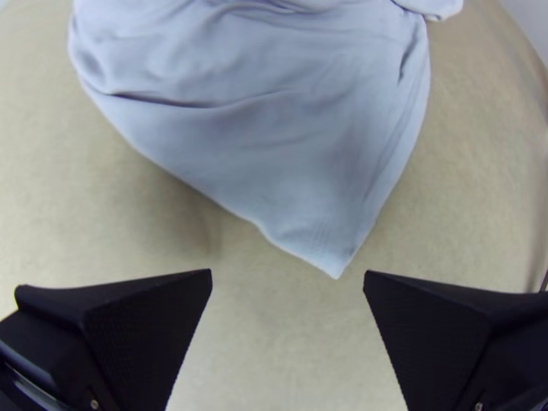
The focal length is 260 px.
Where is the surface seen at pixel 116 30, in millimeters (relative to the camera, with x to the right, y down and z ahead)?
(-118, -129, 135)

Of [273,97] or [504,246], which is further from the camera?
[504,246]

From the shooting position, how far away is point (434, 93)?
6.97 inches

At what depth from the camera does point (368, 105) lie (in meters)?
0.160

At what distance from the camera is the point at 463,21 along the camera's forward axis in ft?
0.710

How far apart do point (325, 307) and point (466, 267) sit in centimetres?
12.4

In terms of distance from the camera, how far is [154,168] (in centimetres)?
13.4

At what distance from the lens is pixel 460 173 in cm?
17.1

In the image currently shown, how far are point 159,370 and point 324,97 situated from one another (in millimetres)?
163

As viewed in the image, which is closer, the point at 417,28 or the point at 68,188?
the point at 68,188

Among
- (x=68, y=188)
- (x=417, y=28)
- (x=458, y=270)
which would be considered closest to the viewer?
(x=68, y=188)

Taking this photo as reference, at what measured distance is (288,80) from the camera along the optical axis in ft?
0.499

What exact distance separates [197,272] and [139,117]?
9.9 centimetres

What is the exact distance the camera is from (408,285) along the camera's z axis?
0.072 metres

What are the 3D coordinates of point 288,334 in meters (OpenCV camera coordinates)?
(0.008, 0.072, 0.134)

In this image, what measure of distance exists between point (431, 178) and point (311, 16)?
0.154 metres

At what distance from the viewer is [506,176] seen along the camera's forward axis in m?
0.185

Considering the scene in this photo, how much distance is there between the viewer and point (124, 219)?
5.01 inches

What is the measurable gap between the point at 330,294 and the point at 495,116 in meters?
0.257

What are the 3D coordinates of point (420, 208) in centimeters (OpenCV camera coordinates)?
(9.9, 0.2, 15.9)

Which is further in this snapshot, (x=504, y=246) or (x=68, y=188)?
(x=504, y=246)

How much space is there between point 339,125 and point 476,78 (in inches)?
8.01

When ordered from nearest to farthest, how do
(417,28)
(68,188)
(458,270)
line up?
1. (68,188)
2. (458,270)
3. (417,28)
